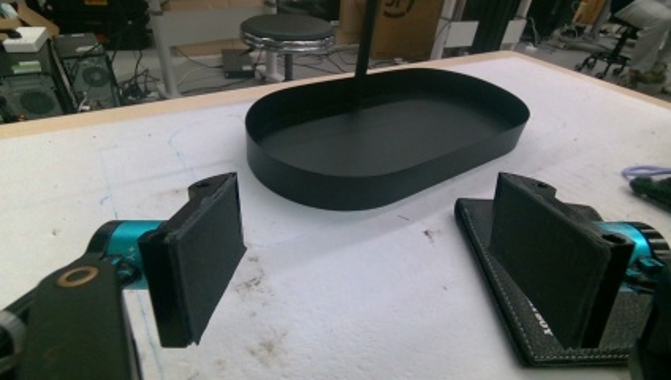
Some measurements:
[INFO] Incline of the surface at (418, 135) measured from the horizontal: 2°
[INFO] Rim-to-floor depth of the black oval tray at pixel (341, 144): 2.8 centimetres
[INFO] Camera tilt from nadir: 53°
